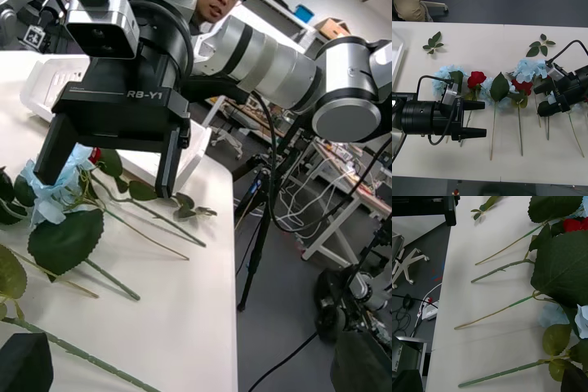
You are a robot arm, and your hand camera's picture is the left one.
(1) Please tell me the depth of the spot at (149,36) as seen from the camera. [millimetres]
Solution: 282 mm or so.
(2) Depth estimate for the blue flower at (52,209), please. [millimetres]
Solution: Looks like 375 mm.
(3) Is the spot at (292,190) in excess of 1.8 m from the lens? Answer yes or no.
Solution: yes
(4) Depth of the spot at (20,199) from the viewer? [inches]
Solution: The spot at (20,199) sits about 16 in away.
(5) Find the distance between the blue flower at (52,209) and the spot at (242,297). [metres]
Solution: I'd say 1.44 m.
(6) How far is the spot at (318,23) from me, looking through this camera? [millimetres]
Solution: Approximately 4787 mm.
